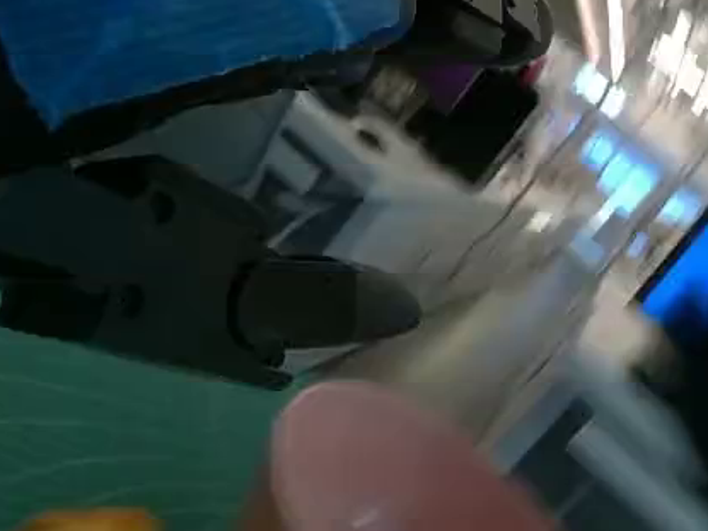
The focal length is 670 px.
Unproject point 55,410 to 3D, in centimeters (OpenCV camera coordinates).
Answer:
(-15.3, 7.4, 36.3)

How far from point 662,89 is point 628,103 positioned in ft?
0.75

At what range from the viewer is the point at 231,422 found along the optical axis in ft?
1.50

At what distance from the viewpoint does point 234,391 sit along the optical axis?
491 millimetres

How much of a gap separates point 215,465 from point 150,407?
52 millimetres

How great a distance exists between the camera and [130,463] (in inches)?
14.44

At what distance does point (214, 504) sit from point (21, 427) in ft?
0.35

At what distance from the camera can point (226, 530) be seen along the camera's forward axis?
1.223 feet

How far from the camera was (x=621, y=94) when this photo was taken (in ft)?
13.64

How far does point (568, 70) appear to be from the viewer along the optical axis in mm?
4229

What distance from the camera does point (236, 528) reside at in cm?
37.9

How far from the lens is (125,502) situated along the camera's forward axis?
1.126ft

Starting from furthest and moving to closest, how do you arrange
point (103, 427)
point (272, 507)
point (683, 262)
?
point (683, 262) → point (103, 427) → point (272, 507)

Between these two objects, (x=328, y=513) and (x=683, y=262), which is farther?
(x=683, y=262)

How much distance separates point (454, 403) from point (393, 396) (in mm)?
1742

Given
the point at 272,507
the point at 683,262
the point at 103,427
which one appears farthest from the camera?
the point at 683,262

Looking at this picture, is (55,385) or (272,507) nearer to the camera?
(272,507)

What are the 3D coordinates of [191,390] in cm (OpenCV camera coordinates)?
(-10.6, 8.1, 45.8)

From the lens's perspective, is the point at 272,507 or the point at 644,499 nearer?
the point at 272,507

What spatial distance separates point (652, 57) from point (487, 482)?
434.7 cm

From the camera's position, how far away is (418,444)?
1.345 ft

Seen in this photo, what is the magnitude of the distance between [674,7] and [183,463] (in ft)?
14.79

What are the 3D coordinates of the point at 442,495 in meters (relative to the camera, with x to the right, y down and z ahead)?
(0.054, 0.138, 0.408)
